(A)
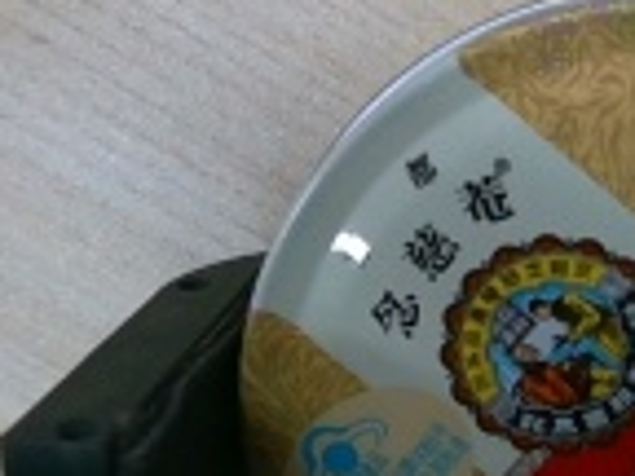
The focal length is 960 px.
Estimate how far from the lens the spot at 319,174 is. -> From where the picture was taken, the spot at 319,174 is about 0.068 m away.
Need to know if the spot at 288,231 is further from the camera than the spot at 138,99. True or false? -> false
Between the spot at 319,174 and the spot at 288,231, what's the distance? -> Straight-line distance, the spot at 319,174 to the spot at 288,231: 0.005 m.
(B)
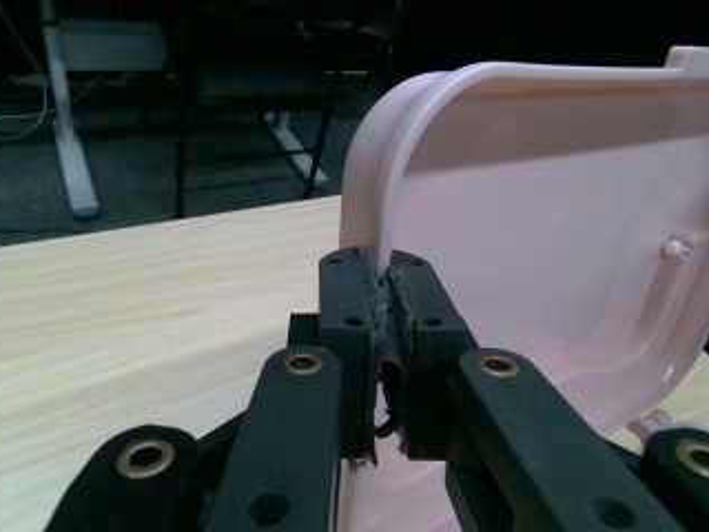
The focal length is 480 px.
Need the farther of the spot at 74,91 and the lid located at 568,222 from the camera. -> Comparing how far the spot at 74,91 and the lid located at 568,222 are from the camera, the farther is the spot at 74,91.
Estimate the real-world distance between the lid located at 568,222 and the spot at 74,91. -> The estimated distance from the spot at 74,91 to the lid located at 568,222 is 1.857 m.
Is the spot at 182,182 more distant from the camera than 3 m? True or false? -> false
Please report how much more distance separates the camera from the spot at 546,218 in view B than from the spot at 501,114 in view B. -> The front-to-back separation from the spot at 501,114 in view B back to the spot at 546,218 in view B is 0.031 m.
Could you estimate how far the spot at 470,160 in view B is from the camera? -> The depth of the spot at 470,160 in view B is 0.157 m.
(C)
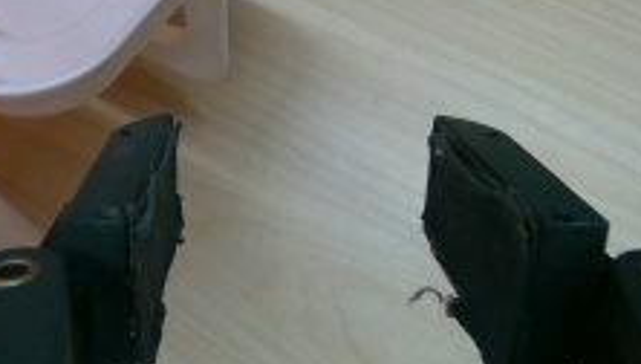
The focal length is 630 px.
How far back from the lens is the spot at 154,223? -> The distance from the camera to the spot at 154,223 comes out to 0.079 m.
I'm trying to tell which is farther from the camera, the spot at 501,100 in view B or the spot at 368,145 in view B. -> Between the spot at 501,100 in view B and the spot at 368,145 in view B, the more distant from the lens is the spot at 501,100 in view B.
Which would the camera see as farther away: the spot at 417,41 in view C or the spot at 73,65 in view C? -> Seen from the camera, of the spot at 417,41 in view C and the spot at 73,65 in view C the further one is the spot at 417,41 in view C.
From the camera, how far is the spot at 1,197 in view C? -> The z-distance from the camera to the spot at 1,197 in view C is 0.236 m.
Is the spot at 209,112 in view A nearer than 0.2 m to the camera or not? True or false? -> true
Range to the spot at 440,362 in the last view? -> Along the camera's viewing axis, the spot at 440,362 in the last view is 0.233 m out.
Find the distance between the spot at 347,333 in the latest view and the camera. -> The distance between the lens and the spot at 347,333 in the latest view is 0.234 m.
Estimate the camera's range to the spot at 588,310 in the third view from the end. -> The distance from the camera to the spot at 588,310 in the third view from the end is 0.065 m.
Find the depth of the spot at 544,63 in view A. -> The spot at 544,63 in view A sits 0.062 m from the camera.
